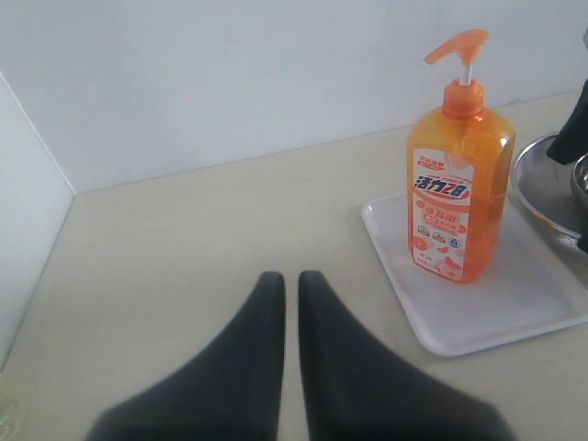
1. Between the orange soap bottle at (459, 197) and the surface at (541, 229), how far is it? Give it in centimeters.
15.1
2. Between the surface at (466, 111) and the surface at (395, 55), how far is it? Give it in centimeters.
33.5
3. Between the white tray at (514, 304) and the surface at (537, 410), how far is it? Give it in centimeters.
11.8
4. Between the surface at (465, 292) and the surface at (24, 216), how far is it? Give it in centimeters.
59.9
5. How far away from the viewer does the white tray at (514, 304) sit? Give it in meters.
0.505
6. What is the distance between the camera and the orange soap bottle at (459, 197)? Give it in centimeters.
45.0
